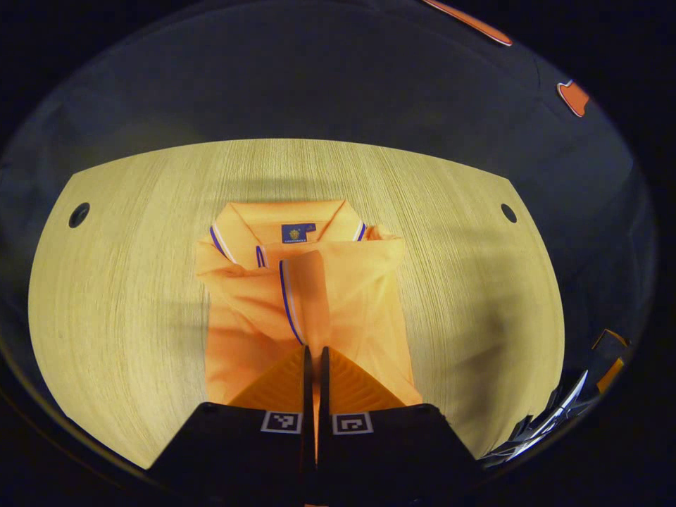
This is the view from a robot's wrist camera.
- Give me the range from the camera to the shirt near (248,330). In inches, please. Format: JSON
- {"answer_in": 7.6}
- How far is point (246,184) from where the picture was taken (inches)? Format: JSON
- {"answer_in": 11.2}
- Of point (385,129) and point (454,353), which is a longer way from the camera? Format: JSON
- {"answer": "point (385,129)"}
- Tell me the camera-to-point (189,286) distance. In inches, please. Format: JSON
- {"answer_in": 8.1}
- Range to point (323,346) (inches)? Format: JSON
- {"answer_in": 5.8}
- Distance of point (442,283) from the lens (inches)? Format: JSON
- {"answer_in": 10.8}
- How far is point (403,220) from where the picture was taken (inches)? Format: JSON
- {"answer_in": 12.1}
